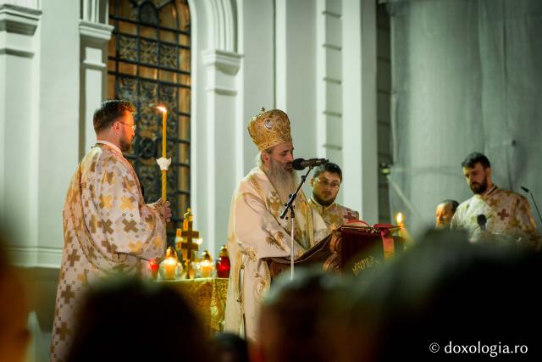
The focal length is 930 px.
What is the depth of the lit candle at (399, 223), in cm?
790.8
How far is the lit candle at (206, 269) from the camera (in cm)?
948.0
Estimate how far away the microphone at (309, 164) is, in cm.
669.5
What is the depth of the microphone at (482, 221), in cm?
900.0
